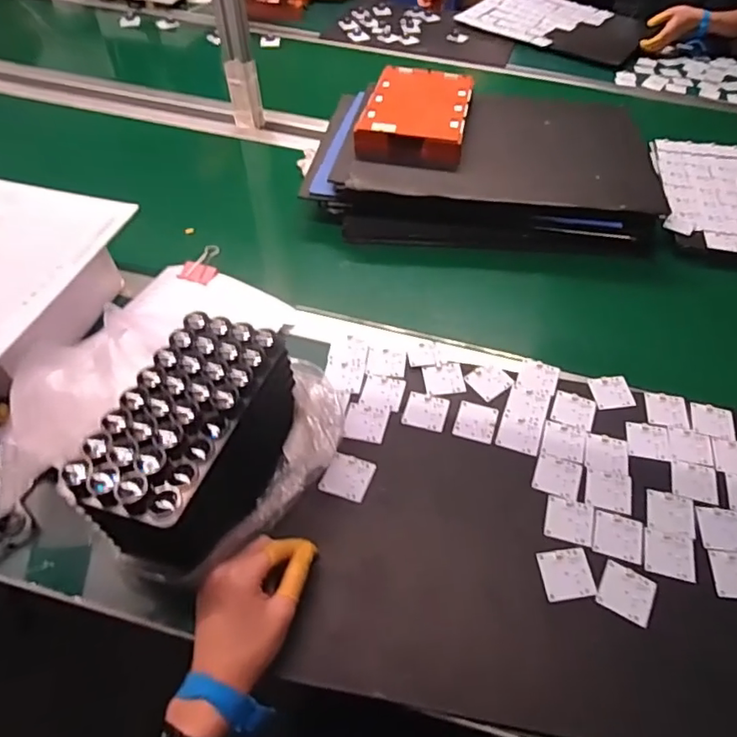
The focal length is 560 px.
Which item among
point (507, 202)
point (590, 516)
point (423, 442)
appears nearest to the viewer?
point (590, 516)

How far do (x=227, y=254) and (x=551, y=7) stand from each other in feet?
3.79

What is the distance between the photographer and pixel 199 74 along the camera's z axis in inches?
57.72

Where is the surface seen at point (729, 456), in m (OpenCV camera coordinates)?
(0.403, 0.099, 0.581)

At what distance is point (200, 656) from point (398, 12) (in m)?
1.52

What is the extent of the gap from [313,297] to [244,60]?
0.43 m

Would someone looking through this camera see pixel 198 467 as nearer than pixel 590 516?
Yes

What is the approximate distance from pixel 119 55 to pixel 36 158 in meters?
0.38

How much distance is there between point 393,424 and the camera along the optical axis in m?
0.64

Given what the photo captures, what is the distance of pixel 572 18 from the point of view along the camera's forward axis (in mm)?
1428

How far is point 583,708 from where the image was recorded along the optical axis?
18.32 inches

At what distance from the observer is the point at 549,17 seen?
141.7 centimetres

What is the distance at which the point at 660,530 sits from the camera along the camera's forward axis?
54.0 centimetres

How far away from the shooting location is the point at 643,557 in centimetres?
52.5

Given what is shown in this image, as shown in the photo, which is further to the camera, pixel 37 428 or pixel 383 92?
pixel 383 92

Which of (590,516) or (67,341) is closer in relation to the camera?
(590,516)

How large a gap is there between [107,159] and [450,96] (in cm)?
94.1

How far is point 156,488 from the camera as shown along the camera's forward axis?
18.15 inches

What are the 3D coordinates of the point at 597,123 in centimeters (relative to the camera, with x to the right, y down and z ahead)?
(38.4, -41.0, 87.2)

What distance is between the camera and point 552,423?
626 millimetres

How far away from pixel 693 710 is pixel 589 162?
0.72 m

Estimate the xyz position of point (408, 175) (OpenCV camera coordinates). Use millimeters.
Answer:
(66, -297, 841)

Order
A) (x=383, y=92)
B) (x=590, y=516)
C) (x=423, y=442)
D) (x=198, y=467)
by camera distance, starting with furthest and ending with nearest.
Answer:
(x=383, y=92), (x=423, y=442), (x=590, y=516), (x=198, y=467)
